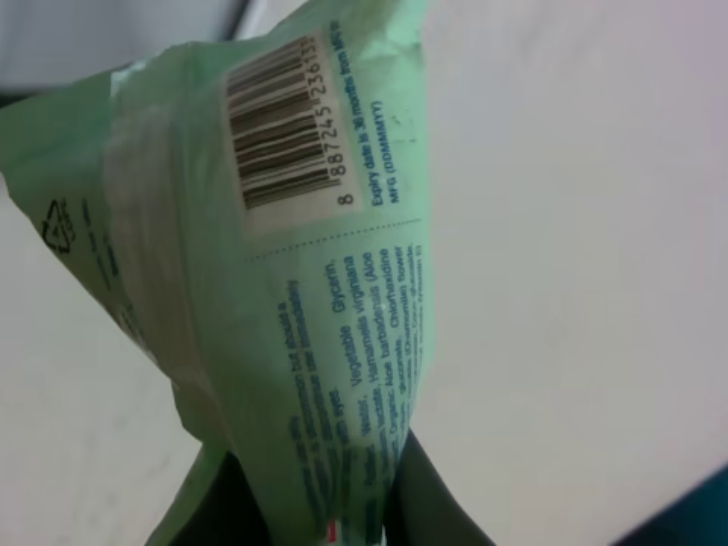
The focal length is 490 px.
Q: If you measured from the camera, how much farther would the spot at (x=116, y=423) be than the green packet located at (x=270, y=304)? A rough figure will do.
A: 18 centimeters
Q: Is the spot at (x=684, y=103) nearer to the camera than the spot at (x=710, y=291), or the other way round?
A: the spot at (x=684, y=103)
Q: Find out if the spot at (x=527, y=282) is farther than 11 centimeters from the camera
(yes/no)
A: yes
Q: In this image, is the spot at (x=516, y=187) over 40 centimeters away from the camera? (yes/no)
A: no
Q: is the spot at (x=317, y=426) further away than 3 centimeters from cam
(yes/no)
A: yes
